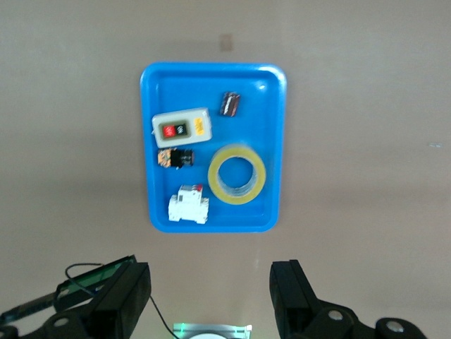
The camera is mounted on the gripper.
**Question:** Which would you need a bigger bag to carry, the tape or the blue tray at pixel (x=173, y=86)?
**Answer:** the blue tray

**Question:** Which would use up more space in a suitcase: the blue tray at pixel (x=173, y=86) or the tape?
**Answer:** the blue tray

